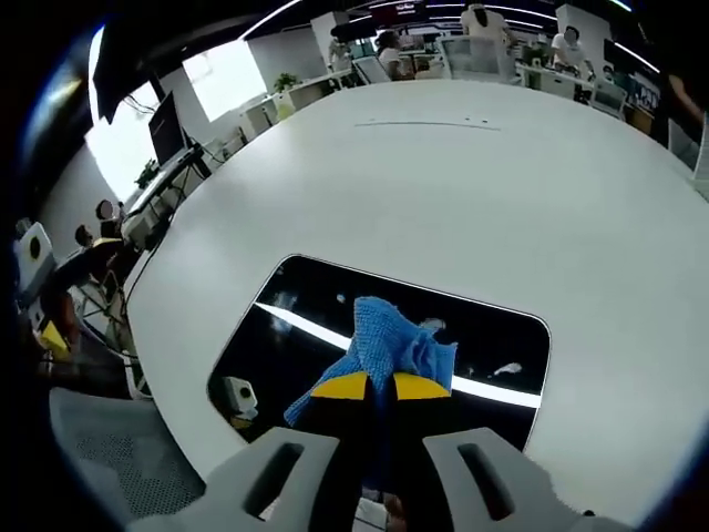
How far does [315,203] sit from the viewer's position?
269 mm

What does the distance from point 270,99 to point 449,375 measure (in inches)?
185.25

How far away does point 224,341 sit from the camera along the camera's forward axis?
177 millimetres

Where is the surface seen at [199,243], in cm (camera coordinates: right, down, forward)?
(-26.8, -4.1, 30.5)

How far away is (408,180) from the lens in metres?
0.252

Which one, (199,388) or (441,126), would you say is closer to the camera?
(199,388)

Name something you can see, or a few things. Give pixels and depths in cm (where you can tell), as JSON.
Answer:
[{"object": "dark rectangular mirror", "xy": [299, 321]}, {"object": "blue cleaning cloth", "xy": [393, 338], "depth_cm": 10.5}]

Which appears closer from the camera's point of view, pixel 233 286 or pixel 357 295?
pixel 357 295

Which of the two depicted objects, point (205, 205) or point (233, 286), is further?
point (205, 205)

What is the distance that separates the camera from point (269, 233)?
25.6cm

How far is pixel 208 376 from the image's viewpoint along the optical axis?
0.514 ft

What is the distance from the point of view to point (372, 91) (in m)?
0.724

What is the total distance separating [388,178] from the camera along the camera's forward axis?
0.862ft

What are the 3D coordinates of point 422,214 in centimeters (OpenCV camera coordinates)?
(5.3, -5.1, 21.1)

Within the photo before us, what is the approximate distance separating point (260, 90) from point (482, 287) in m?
5.562

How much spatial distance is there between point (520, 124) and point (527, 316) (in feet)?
1.346

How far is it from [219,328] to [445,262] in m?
0.212

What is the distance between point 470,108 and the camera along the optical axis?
0.398 metres
